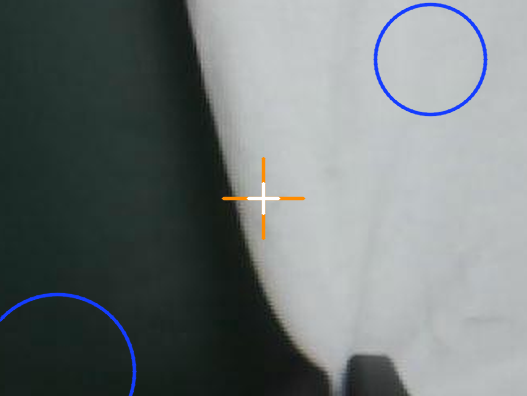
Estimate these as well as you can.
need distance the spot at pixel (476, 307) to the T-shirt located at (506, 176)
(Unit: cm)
3.7 centimeters

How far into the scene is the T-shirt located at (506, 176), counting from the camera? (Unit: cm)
20.8 centimeters

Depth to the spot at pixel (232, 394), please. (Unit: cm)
19.2 centimeters

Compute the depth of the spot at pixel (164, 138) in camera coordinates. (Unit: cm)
20.5 centimeters

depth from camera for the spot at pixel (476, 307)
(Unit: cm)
19.9 centimeters

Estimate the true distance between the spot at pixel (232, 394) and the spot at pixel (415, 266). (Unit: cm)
5.4 centimeters

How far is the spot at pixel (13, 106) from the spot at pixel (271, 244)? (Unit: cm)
7.1 centimeters

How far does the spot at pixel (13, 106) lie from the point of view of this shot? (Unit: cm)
20.2 centimeters

